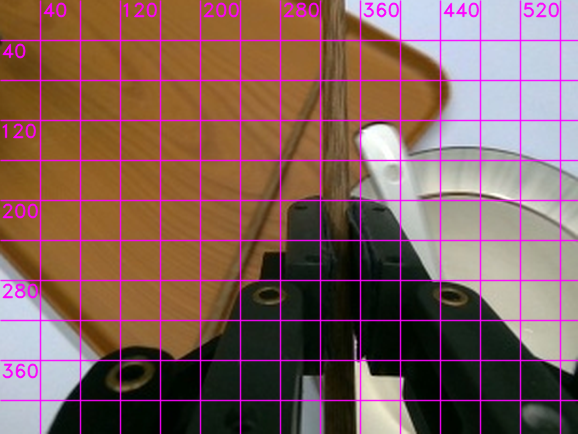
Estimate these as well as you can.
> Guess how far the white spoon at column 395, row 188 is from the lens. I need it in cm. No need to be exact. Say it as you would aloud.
fifteen centimetres
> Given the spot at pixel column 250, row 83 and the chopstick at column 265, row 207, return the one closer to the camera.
the chopstick at column 265, row 207
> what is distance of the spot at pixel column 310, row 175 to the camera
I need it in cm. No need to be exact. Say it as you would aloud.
twenty-five centimetres
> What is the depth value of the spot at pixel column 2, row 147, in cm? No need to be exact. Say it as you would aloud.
twenty-six centimetres
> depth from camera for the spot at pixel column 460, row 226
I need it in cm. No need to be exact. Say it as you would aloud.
twenty-two centimetres
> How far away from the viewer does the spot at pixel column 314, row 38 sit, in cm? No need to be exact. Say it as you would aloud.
thirty centimetres
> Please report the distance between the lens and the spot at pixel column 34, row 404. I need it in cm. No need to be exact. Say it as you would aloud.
twenty centimetres
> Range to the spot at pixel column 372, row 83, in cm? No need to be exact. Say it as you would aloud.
twenty-eight centimetres
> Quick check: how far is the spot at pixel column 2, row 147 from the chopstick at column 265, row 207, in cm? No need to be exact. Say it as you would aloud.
seventeen centimetres
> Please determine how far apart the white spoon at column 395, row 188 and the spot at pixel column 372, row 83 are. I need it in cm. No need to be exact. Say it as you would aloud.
fifteen centimetres
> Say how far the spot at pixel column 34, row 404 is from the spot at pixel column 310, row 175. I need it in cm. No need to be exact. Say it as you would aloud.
eighteen centimetres
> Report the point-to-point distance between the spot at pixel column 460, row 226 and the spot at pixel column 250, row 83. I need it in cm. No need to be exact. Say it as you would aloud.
sixteen centimetres
